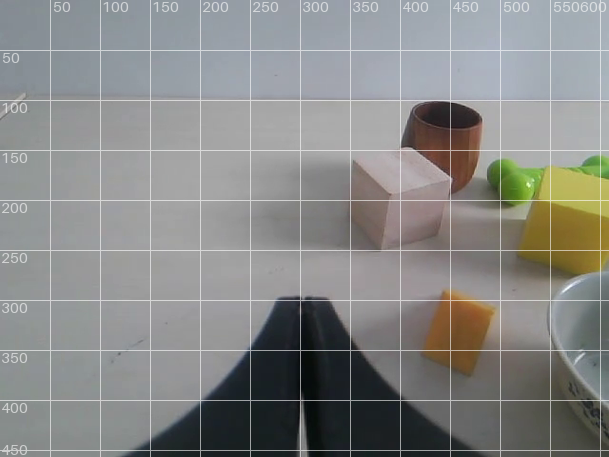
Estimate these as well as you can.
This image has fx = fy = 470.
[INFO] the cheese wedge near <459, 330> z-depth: 11.8 in
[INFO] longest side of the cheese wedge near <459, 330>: 1.9 in
